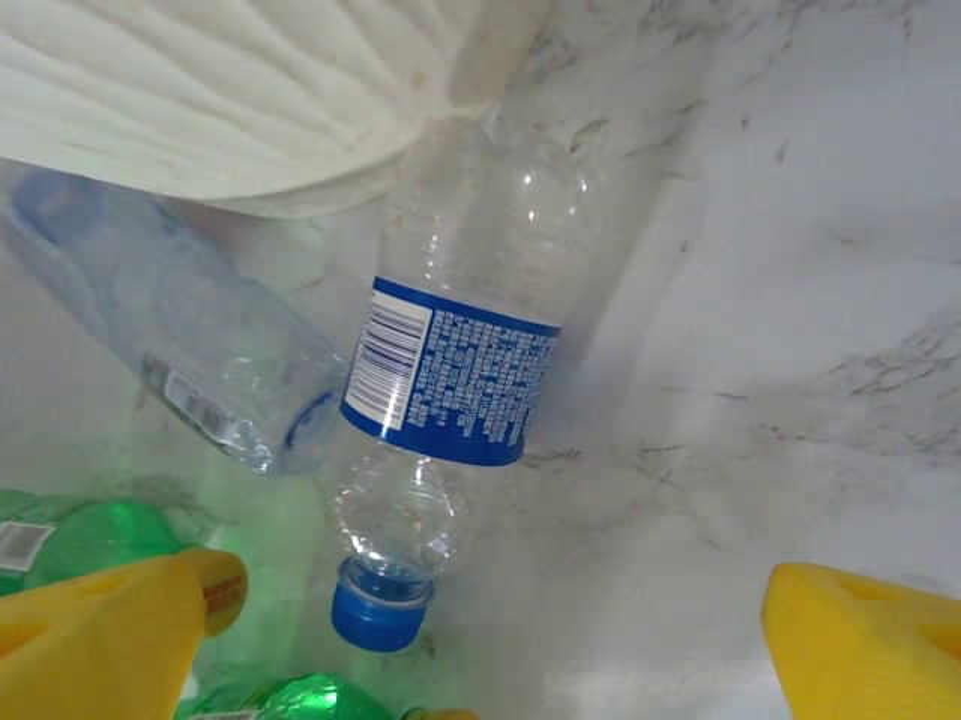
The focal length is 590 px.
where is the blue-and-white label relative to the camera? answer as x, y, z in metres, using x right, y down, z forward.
(-0.008, 0.002, 0.155)
